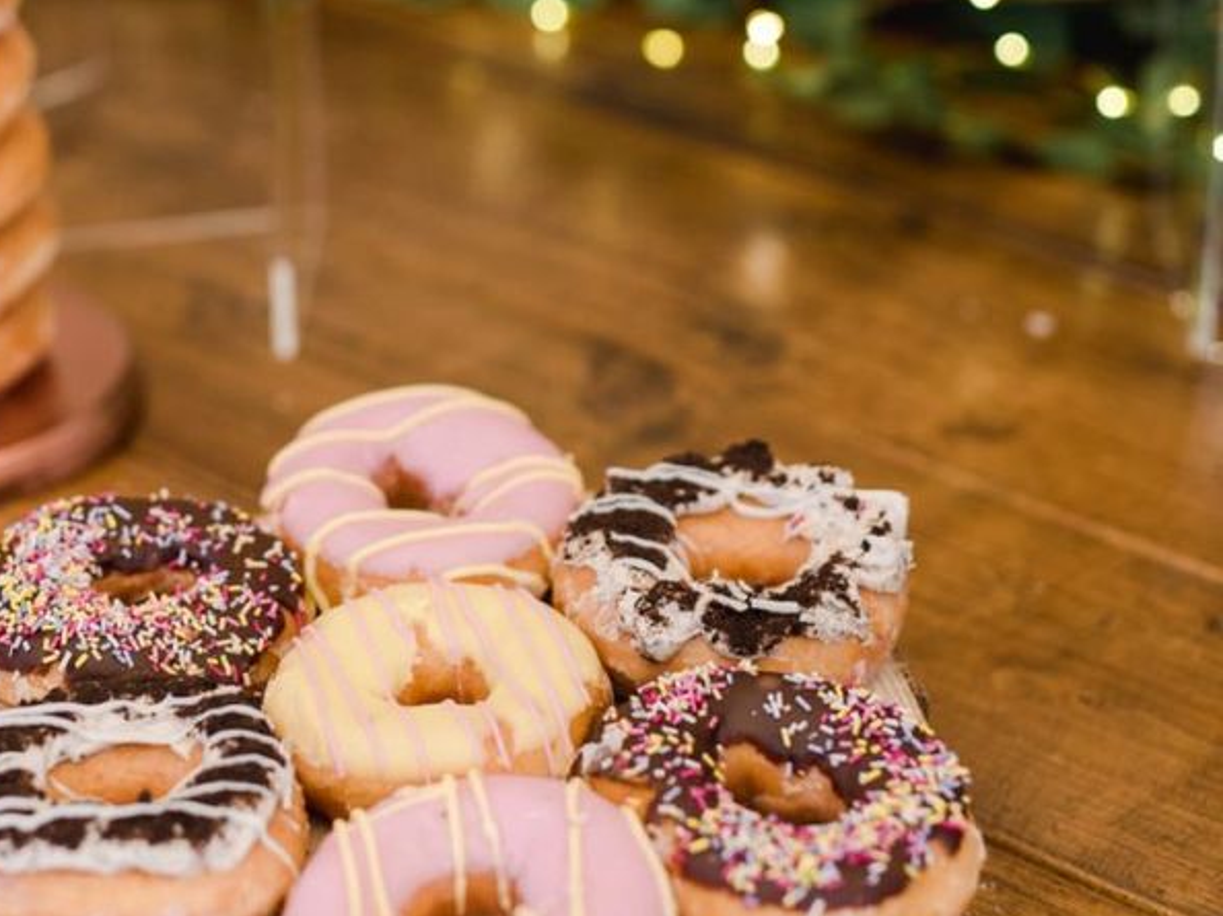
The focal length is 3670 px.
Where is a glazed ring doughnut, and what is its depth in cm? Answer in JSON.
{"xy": [795, 820], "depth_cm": 87.2}
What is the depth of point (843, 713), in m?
0.87
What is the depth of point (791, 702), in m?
0.87
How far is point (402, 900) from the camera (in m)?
0.82
